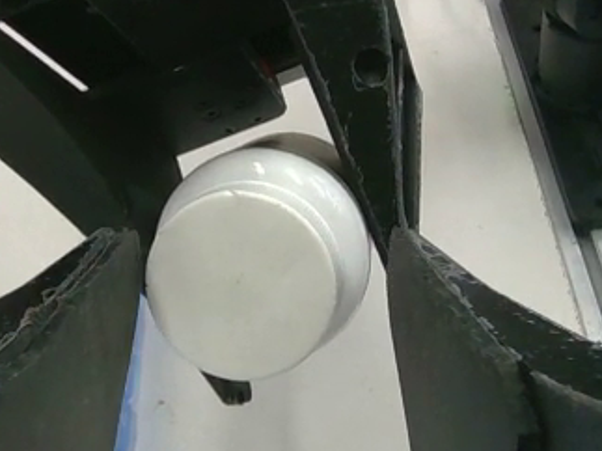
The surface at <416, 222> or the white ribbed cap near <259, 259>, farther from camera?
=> The farther one is the surface at <416, 222>.
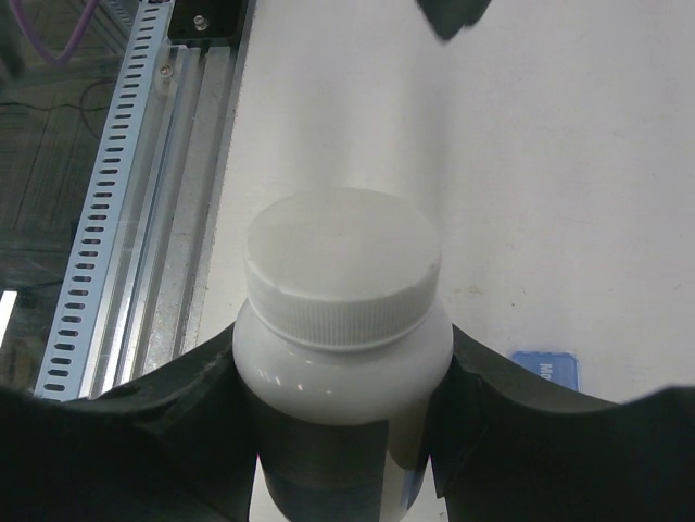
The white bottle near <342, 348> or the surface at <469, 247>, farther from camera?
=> The farther one is the surface at <469, 247>.
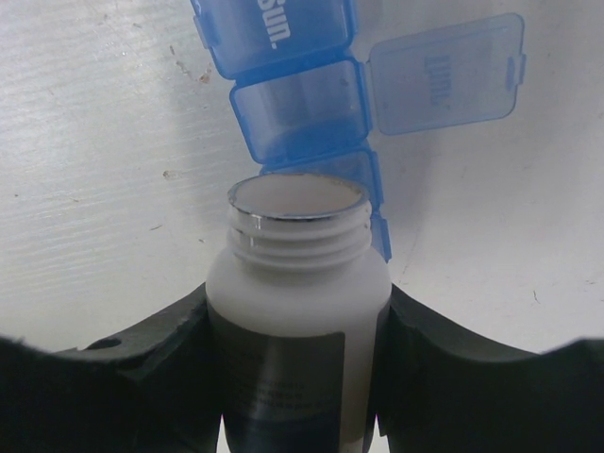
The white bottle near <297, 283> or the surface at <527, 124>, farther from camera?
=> The farther one is the surface at <527, 124>.
